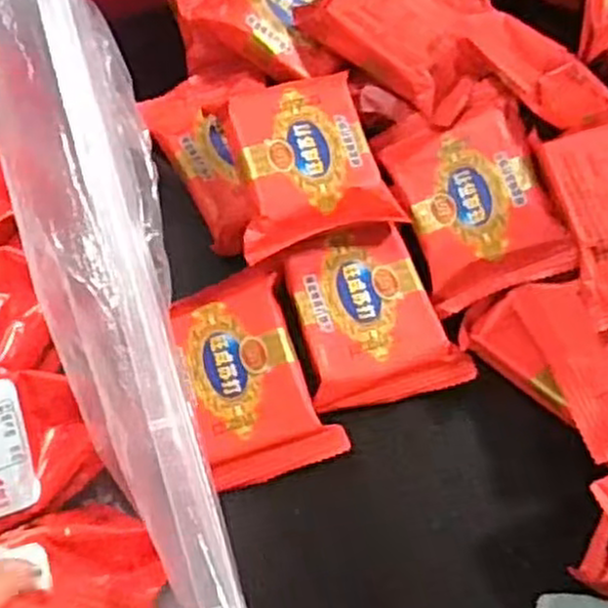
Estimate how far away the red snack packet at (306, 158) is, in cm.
33.6
